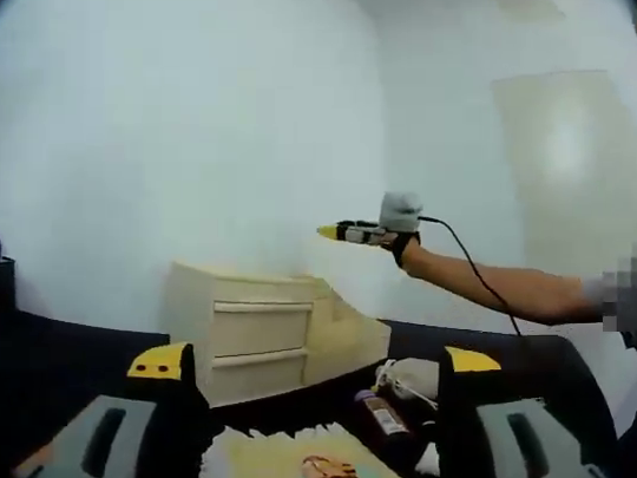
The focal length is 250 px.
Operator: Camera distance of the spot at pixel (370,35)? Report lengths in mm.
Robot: 1042 millimeters
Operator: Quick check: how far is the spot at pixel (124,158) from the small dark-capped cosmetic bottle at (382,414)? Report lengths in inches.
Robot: 22.0 inches
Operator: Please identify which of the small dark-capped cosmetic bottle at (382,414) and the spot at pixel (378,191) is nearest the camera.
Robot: The small dark-capped cosmetic bottle at (382,414)
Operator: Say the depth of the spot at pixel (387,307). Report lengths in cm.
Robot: 90.9 centimeters
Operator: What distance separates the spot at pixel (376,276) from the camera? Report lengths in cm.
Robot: 91.3 centimeters
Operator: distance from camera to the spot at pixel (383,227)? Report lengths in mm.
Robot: 429 millimeters
